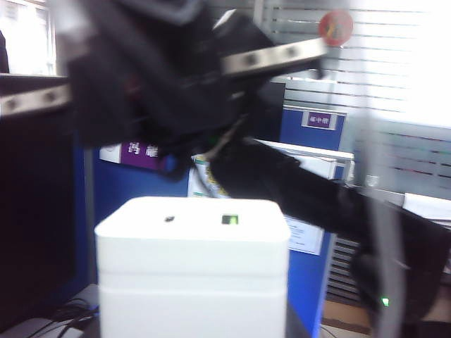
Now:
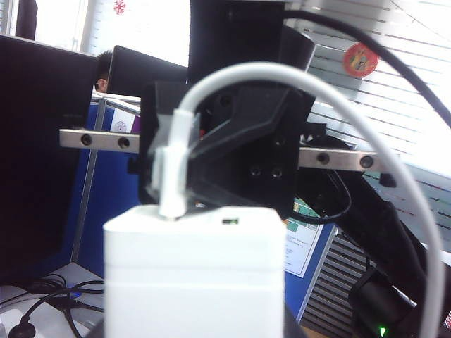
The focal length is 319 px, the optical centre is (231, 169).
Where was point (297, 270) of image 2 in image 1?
[311, 249]
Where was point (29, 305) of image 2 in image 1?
[56, 333]
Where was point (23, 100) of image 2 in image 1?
out of view
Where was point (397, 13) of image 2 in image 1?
out of view
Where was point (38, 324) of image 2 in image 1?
out of view
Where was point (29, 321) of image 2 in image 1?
out of view
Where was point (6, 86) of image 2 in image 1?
out of view
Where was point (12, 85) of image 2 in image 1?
out of view
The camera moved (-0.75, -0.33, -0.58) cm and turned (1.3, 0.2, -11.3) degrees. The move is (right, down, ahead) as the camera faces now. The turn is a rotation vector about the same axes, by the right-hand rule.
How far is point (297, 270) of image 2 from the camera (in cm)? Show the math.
In image 1: (311, 249)
Lens distortion: small
With the camera's turn undone = (311, 249) rotated by (-1.3, -0.2, 11.3) degrees = (292, 271)
Shift in x = 292 - 297 = -5 px, too small to triangulate
Estimated depth ≈ 67.0 cm
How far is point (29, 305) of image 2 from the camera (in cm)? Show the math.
In image 1: (56, 333)
Lens distortion: small
With the camera's turn undone = (56, 333) rotated by (-1.3, -0.2, 11.3) degrees = (23, 304)
Shift in x = 23 - 29 = -6 px, too small to triangulate
Estimated depth ≈ 66.8 cm
